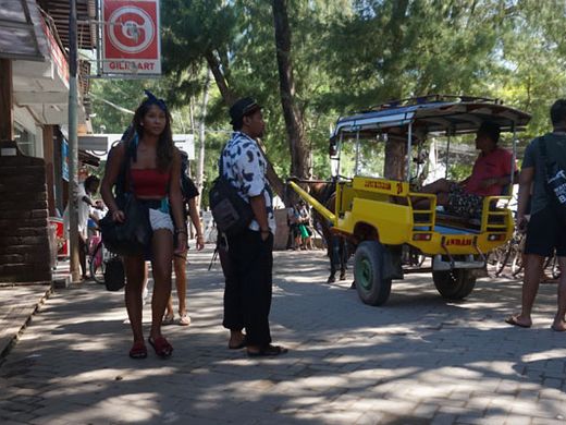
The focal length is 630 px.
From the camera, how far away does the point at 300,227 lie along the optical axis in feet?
53.5

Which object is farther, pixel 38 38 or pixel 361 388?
pixel 38 38

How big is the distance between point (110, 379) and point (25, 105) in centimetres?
996

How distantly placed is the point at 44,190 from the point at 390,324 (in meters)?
4.99

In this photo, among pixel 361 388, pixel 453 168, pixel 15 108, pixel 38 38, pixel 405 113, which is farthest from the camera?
pixel 453 168

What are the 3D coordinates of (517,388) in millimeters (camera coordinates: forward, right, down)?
(3648, 1347, 1011)

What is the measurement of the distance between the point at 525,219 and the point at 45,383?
407cm

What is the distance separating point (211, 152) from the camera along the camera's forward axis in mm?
36902

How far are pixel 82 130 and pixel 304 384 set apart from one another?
15.8 m

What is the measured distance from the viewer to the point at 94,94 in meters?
39.3

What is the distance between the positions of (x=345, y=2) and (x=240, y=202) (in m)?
11.3

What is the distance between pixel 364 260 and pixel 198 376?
3166mm

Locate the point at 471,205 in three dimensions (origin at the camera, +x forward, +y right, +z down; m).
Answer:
(6.59, 1.96, -0.07)

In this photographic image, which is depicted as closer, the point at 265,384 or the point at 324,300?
the point at 265,384

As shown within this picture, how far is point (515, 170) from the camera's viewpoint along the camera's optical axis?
6613 mm

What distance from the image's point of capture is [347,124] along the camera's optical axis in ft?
24.1

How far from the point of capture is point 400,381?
3803 millimetres

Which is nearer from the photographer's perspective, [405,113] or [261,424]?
[261,424]

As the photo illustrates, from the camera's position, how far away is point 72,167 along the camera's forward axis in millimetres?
9288

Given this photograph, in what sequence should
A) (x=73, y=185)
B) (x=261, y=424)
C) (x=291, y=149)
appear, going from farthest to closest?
(x=291, y=149) > (x=73, y=185) > (x=261, y=424)

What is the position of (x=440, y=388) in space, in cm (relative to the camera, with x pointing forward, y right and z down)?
(367, 91, 102)

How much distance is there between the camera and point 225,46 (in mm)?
16045

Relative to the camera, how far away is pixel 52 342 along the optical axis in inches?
195
